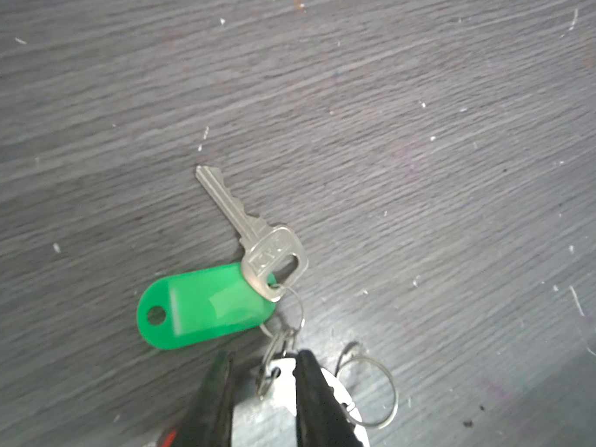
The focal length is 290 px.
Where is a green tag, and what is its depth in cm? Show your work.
Position in the image: (198, 306)
Opposite edges: (137, 321), (254, 290)
Apparent span = √((254 − 137)² + (321 − 290)²) = 121 px
True span ≈ 4.1 cm
Distance from the camera = focal length × true span ÷ apparent span = 290 × 4.1 ÷ 121 = 9.8 cm
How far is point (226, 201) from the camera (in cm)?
10.8
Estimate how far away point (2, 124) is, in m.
0.092
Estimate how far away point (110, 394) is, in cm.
9.7
